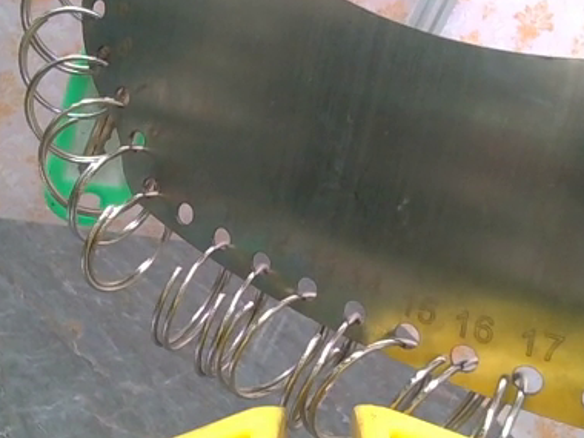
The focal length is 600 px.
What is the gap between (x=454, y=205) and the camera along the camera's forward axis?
0.118 metres

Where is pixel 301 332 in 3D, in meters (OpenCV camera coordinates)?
(0.011, 0.122, 0.650)

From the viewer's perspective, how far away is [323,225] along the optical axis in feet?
0.434

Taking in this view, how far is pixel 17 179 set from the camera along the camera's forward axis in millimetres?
665

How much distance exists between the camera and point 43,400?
415 millimetres

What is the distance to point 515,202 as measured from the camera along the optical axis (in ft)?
0.368

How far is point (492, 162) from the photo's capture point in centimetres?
11.4

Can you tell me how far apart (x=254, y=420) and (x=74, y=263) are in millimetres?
537

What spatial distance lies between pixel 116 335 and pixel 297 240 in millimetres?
413

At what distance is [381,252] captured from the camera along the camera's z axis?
0.125 meters

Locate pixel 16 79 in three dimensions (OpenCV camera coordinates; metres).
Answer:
(-0.276, -0.140, 0.610)

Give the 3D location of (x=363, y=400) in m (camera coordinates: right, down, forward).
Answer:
(0.070, 0.176, 0.583)

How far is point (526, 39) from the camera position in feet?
2.363

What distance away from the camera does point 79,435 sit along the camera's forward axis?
15.78 inches
